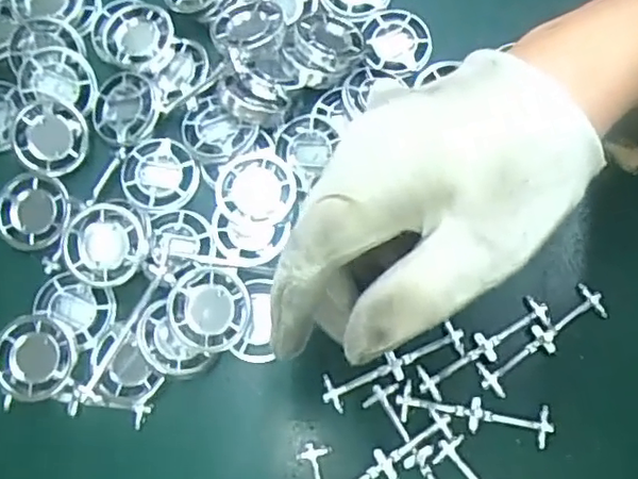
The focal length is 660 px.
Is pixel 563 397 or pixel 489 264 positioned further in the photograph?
pixel 563 397

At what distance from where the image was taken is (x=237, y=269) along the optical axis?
312 millimetres

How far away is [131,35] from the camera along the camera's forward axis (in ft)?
1.146

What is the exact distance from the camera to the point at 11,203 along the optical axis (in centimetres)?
33.0

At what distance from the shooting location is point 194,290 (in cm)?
30.3

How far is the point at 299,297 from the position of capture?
22.7cm

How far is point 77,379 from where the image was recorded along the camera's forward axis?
0.308m

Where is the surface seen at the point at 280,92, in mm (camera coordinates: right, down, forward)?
(-20, -75, 333)

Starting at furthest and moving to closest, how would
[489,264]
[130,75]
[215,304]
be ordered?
[130,75]
[215,304]
[489,264]

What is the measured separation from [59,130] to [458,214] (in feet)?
0.731

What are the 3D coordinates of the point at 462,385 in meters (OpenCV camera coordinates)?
(0.067, 0.069, 0.310)

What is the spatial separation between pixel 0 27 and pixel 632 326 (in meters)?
0.366

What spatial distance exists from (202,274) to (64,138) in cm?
10.9

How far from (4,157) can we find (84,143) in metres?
0.044

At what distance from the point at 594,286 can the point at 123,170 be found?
0.793ft

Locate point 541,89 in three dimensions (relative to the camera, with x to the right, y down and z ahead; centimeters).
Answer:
(7.9, -5.3, 23.1)

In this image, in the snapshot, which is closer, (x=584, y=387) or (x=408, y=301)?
(x=408, y=301)

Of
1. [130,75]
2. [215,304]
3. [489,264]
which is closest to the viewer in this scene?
[489,264]

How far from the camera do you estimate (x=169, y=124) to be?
0.345 metres

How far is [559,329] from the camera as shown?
1.034ft

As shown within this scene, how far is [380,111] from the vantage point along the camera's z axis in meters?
0.245

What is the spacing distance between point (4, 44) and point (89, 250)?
0.438ft
